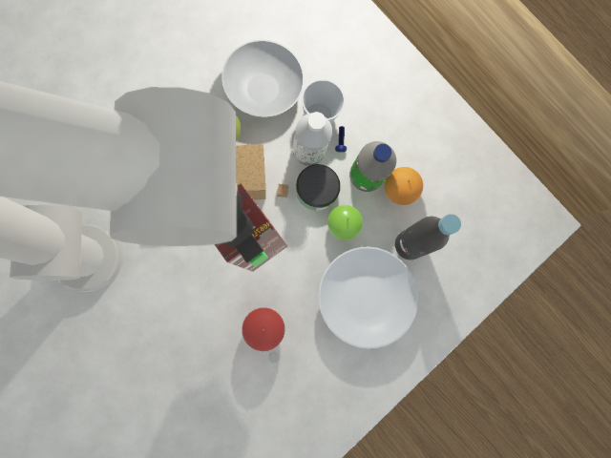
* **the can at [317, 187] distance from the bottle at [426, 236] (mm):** 238
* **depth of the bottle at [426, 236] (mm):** 872
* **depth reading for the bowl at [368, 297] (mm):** 1007
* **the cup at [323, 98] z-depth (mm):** 1048
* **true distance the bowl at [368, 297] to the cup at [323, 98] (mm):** 399
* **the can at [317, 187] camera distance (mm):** 1003
